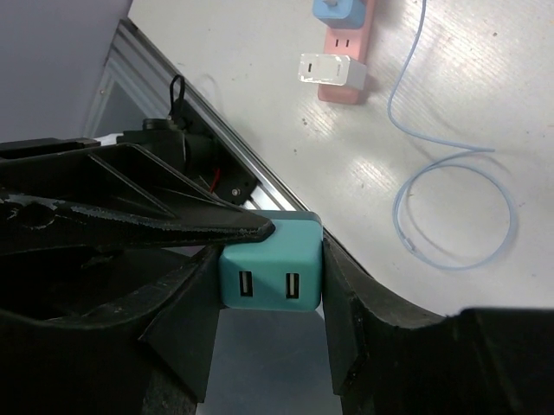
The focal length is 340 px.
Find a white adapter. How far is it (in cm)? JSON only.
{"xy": [320, 68], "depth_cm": 34.2}
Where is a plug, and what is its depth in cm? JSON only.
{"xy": [272, 274], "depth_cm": 12.7}
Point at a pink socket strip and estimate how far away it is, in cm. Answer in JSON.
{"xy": [349, 42], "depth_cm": 37.7}
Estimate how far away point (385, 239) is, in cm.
42.1
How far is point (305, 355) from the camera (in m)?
0.511
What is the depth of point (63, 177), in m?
0.130
